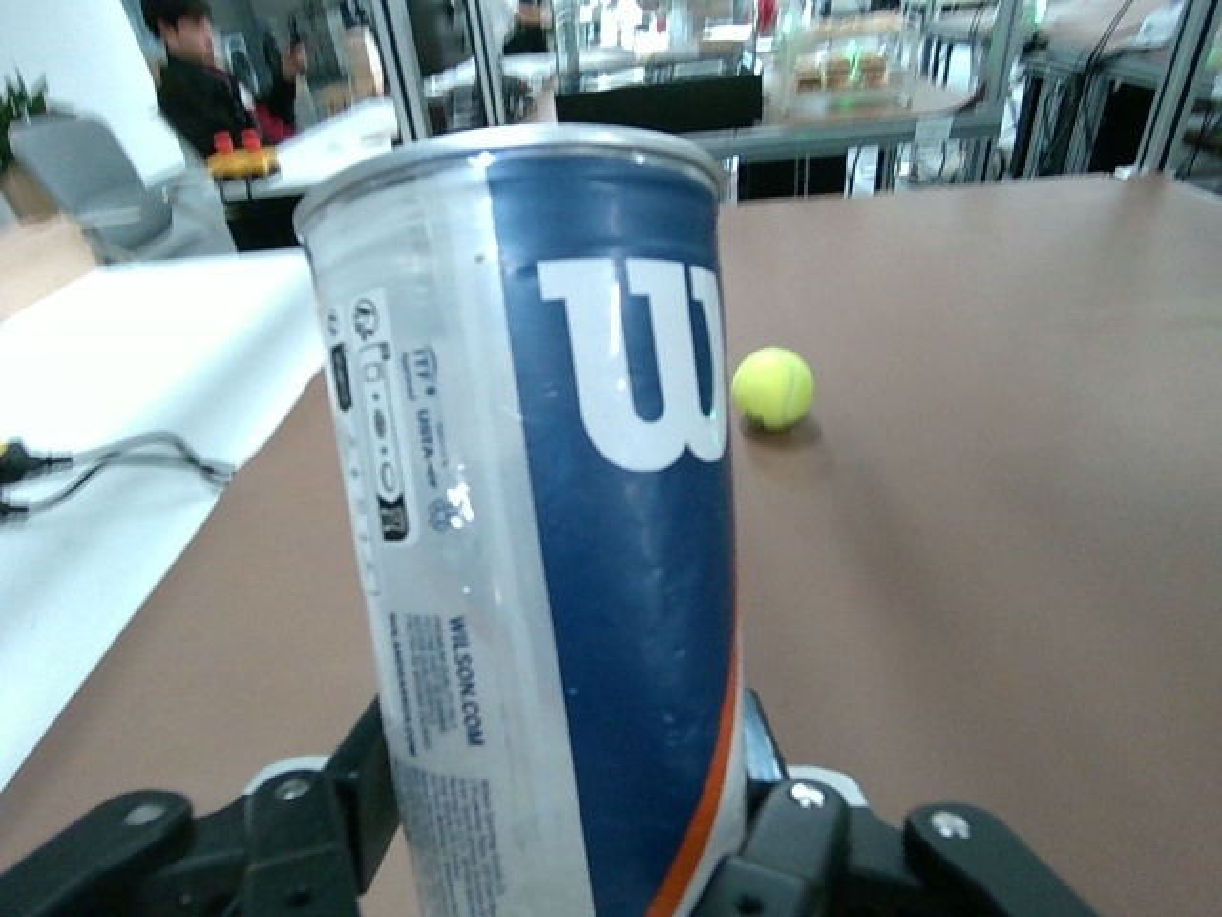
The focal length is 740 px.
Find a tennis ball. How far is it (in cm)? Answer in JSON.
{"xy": [774, 381], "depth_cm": 61.8}
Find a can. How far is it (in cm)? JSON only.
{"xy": [520, 281], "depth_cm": 10.0}
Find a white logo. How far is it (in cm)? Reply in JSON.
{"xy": [638, 444], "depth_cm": 10.7}
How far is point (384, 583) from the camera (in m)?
0.112
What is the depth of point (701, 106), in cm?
178.4
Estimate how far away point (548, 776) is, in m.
0.106
